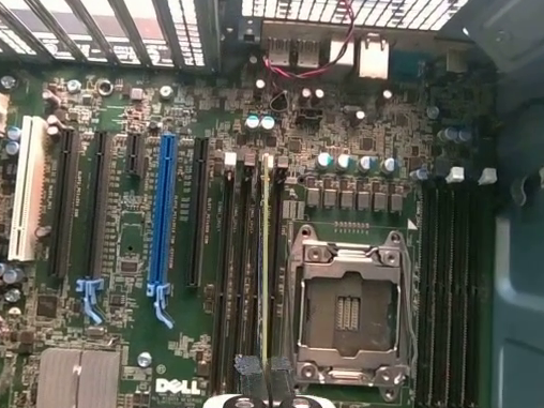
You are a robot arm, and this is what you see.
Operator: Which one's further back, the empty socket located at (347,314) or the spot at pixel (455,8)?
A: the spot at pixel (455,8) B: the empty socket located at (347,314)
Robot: B
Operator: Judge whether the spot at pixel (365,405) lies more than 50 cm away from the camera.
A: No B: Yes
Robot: A
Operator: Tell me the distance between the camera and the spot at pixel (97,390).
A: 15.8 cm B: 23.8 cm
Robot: B
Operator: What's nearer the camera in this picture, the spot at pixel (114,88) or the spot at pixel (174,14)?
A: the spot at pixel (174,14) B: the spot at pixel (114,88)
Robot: A
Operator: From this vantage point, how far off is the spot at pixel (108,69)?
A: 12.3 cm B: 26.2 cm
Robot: B
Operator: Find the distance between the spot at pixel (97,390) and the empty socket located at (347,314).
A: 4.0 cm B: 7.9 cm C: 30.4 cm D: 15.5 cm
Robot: D
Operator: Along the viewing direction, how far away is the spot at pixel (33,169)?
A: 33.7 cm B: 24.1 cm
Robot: B
